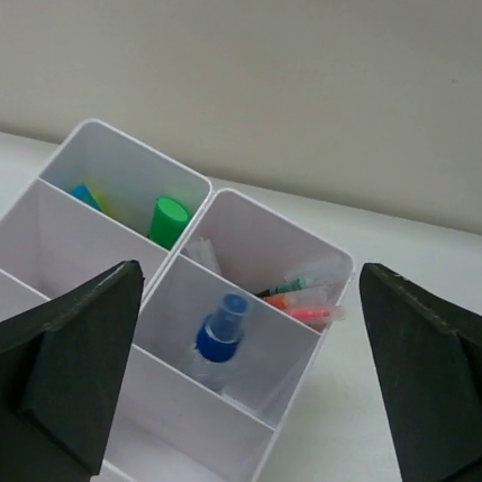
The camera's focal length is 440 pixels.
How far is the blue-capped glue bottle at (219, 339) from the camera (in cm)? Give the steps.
True span ~ 2.4 cm
Opposite edges: (199, 330), (237, 348)
Span in pixels = sqrt((237 - 199)**2 + (348 - 330)**2) = 42 px
Distance from the camera = focal length * true span / span in pixels = 440 * 2.4 / 42 = 25.1 cm
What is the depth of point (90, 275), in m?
0.30
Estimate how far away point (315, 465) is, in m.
0.31
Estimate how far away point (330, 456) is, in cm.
31.8
